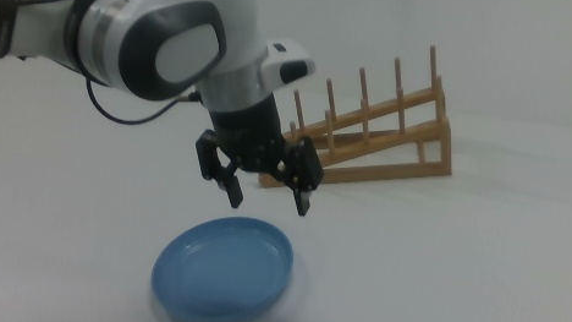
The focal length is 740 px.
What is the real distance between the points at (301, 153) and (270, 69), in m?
0.104
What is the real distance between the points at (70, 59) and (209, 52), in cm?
14.5
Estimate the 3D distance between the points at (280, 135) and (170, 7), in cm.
21.8
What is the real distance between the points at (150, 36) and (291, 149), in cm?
23.5
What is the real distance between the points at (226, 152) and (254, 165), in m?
0.036
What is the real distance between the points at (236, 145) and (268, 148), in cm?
4.1
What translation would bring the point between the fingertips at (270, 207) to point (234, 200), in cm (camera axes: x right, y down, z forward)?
-4.5, -0.9, 0.4
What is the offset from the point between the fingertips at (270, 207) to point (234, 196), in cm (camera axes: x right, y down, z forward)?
-4.5, -1.3, 0.3
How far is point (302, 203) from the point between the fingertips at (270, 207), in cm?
5.3
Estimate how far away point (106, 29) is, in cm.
67.2
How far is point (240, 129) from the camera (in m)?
0.794
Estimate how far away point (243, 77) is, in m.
0.756
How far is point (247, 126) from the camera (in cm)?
79.3
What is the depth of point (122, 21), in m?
0.663
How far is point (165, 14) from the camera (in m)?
0.668
